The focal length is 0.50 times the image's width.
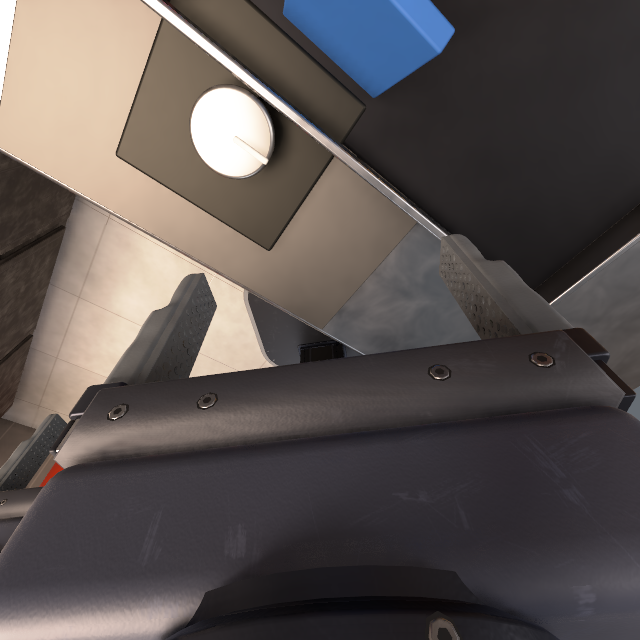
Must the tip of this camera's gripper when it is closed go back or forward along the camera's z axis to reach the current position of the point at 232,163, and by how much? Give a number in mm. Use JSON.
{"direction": "forward", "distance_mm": 152}

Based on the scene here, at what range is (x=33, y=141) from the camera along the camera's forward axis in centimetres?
33.0

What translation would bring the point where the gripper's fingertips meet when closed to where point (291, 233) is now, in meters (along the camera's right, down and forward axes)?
(-0.034, -0.078, 0.228)

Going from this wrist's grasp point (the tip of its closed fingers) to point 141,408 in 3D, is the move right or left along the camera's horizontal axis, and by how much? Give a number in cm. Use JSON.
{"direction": "left", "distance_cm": 4.1}

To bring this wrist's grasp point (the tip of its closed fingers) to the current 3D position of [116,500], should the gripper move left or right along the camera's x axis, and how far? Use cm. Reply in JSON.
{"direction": "left", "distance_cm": 3.6}

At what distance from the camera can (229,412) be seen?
71 mm

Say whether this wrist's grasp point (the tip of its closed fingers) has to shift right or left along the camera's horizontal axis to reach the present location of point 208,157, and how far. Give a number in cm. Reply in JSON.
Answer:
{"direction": "left", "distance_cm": 10.4}

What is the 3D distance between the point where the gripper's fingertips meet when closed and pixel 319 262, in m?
0.254

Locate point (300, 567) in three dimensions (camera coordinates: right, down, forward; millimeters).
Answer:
(-3, 34, 46)

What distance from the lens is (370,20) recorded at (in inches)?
8.31

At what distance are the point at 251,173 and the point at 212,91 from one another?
0.227 feet

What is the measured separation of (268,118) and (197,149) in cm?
7.1

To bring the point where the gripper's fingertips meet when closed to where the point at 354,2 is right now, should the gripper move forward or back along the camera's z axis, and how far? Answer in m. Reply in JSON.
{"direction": "forward", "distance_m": 0.043}

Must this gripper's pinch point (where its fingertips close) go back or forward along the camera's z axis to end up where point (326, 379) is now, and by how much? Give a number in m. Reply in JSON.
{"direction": "back", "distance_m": 0.088}

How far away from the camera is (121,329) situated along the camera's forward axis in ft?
5.074

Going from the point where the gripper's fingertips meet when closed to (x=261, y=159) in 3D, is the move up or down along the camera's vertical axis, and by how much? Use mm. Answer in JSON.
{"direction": "up", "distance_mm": 125}

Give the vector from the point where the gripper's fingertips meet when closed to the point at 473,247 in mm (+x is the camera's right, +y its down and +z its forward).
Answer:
(62, -7, -23)

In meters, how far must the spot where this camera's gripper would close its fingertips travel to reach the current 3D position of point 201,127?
0.226

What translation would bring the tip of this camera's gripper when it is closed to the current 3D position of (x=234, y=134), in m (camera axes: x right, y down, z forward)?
(-0.078, -0.143, 0.139)

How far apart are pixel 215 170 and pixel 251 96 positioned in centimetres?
7.1
